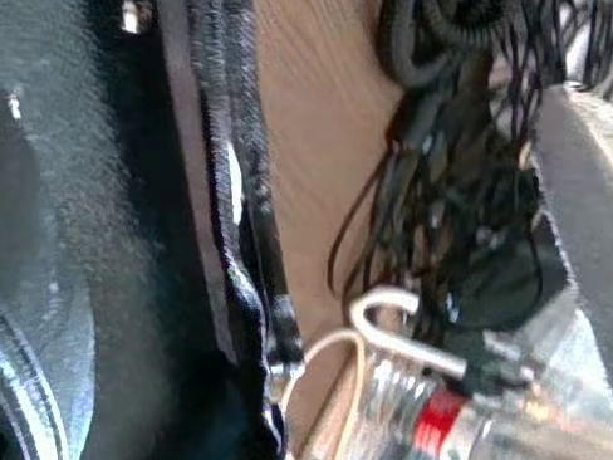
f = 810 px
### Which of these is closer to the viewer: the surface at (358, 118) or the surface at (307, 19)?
the surface at (307, 19)

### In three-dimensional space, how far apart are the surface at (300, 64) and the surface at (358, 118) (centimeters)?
11.6 cm

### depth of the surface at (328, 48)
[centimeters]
50.6 cm

